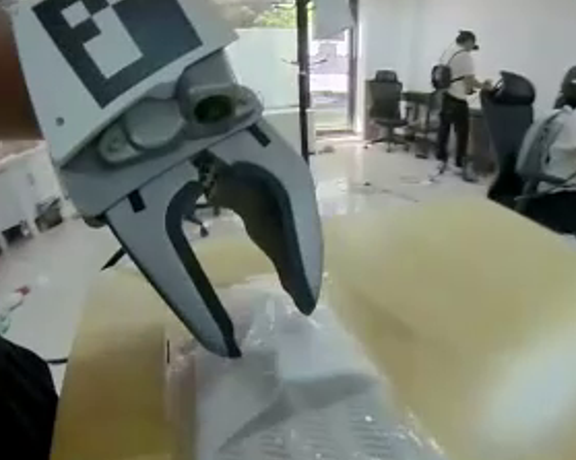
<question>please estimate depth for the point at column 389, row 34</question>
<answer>468.5 cm.</answer>
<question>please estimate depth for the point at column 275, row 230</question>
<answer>19.3 cm.</answer>
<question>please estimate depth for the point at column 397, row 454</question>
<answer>13.0 cm.</answer>
